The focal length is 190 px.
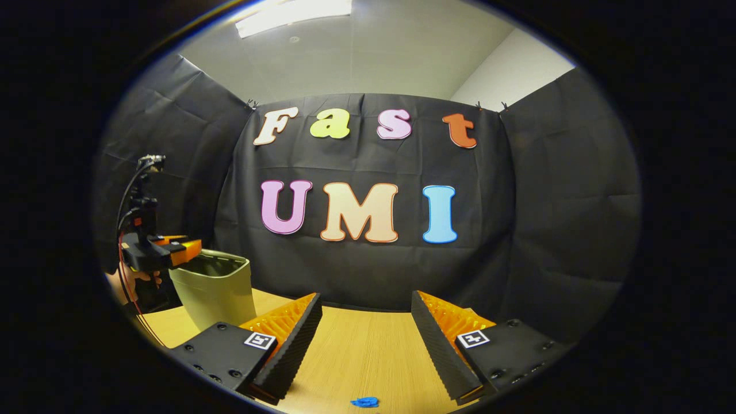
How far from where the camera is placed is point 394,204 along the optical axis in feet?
2.612

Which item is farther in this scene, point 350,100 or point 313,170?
point 350,100

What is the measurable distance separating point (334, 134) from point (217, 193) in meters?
0.852

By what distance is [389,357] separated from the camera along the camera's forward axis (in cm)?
38.9

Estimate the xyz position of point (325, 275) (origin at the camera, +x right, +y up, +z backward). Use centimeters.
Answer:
(-16.3, -24.7, -79.3)

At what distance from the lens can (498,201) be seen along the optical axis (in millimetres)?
763

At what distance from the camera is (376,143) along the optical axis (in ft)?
2.950

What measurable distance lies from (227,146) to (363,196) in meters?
1.055

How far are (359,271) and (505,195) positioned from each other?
2.781 feet

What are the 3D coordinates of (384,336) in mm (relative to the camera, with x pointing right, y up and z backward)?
(70, -403, -502)

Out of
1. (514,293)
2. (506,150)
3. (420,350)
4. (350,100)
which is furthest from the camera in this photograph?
(350,100)

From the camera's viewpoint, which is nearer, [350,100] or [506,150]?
[506,150]

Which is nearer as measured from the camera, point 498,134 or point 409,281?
point 409,281

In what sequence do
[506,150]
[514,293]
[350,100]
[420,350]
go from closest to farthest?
[420,350]
[514,293]
[506,150]
[350,100]

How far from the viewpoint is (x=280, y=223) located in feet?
2.736

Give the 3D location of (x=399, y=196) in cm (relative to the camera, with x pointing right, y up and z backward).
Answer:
(15.8, 14.3, -80.3)

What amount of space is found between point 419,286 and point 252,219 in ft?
2.881

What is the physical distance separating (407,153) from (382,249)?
0.544 metres

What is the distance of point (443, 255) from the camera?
737mm

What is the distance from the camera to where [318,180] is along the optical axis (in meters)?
0.850

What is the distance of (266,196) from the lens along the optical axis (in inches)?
33.83

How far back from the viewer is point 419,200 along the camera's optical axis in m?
0.792

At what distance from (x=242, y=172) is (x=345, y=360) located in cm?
116.4
